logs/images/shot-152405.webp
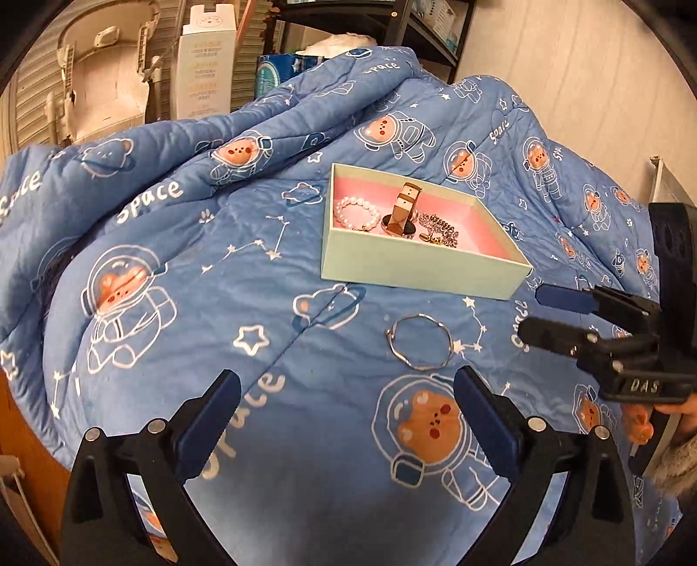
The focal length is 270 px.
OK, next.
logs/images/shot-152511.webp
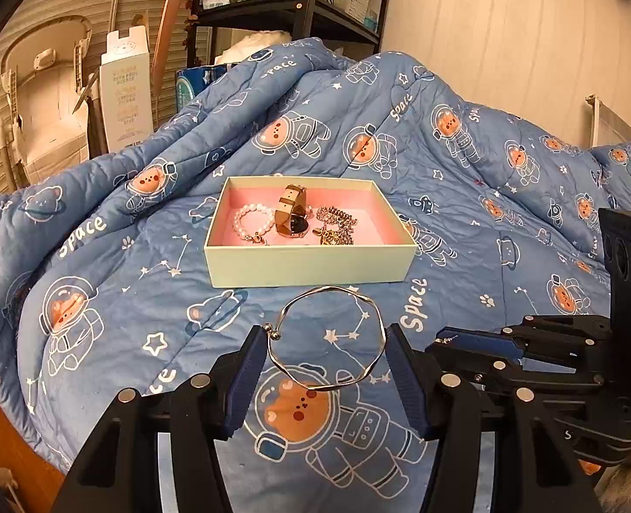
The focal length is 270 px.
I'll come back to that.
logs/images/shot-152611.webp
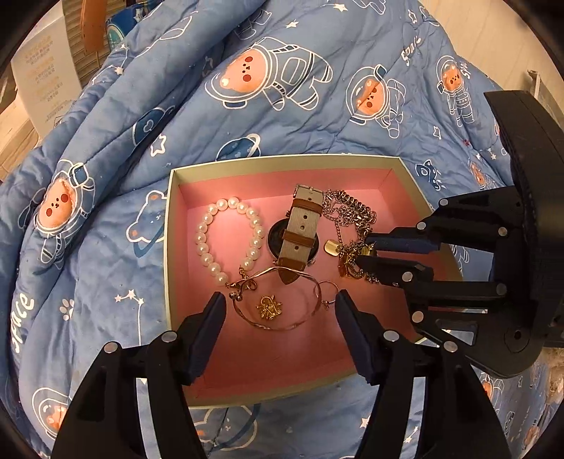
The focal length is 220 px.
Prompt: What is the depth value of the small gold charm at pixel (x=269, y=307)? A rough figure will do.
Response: 144 mm

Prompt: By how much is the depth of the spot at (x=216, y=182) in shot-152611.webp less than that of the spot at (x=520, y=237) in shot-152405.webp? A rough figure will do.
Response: 221 mm

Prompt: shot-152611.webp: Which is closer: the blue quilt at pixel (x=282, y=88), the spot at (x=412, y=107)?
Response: The blue quilt at pixel (x=282, y=88)

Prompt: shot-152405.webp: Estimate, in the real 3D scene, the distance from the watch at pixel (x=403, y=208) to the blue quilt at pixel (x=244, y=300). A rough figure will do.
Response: 168 mm

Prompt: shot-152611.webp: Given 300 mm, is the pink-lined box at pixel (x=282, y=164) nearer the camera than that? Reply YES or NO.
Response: YES

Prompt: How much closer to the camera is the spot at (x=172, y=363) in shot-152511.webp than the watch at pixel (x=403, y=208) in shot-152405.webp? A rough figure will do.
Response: 75 mm

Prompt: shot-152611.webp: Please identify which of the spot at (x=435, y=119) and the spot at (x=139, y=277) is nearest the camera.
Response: The spot at (x=139, y=277)

